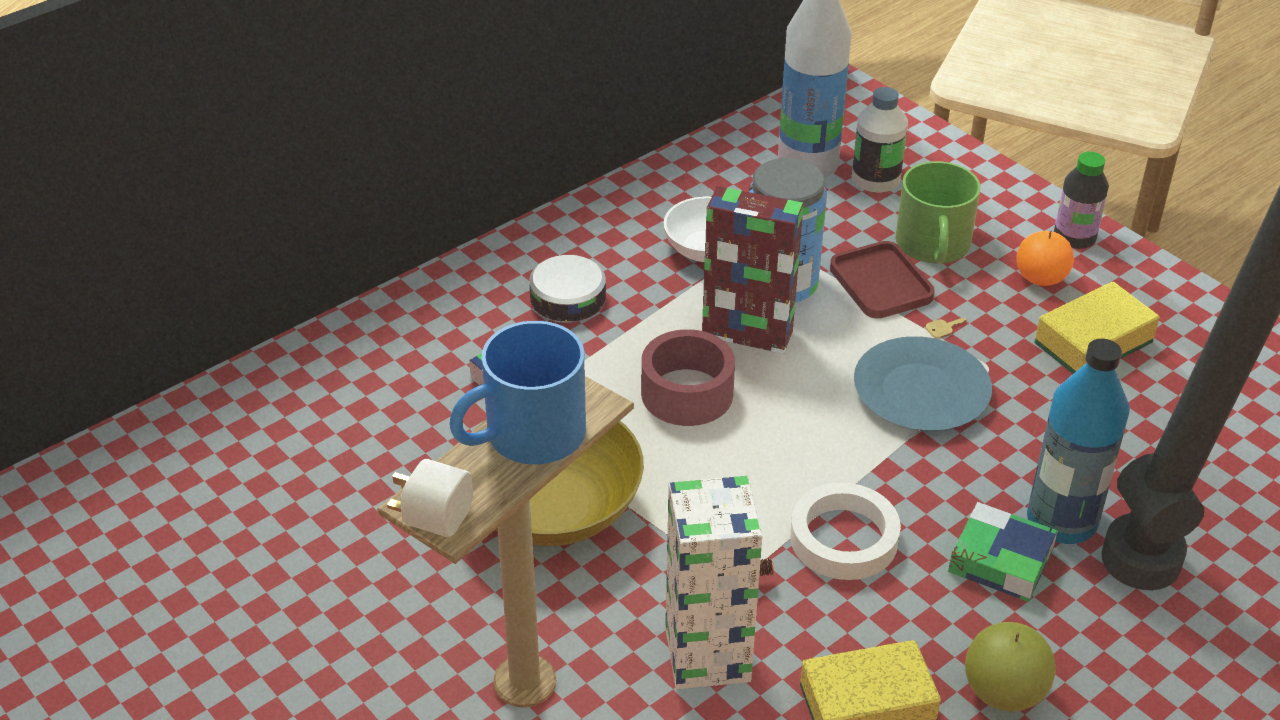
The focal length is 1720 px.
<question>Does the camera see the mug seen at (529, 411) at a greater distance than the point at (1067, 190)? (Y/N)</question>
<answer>N</answer>
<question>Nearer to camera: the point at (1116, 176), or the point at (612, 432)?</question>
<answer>The point at (612, 432) sits closer.</answer>
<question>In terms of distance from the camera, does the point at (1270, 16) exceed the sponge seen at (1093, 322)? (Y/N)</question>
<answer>Y</answer>
